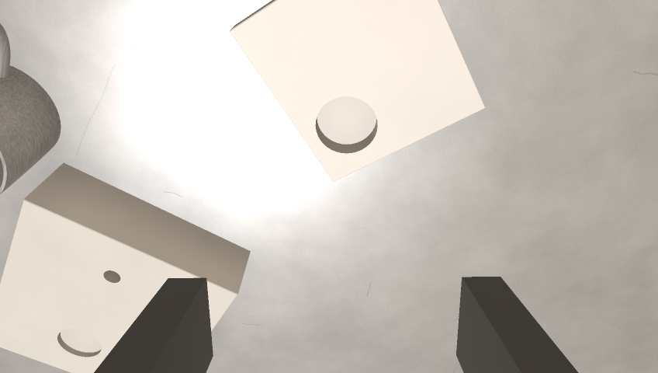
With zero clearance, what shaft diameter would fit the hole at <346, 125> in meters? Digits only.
0.04
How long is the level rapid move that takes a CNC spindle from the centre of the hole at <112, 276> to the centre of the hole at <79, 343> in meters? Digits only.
0.09
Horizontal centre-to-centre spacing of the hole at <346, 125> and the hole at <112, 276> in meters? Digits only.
0.19
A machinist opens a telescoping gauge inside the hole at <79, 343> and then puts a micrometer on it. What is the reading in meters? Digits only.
0.03
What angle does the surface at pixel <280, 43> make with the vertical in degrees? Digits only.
90
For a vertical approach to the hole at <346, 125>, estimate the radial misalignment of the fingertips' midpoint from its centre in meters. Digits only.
0.03
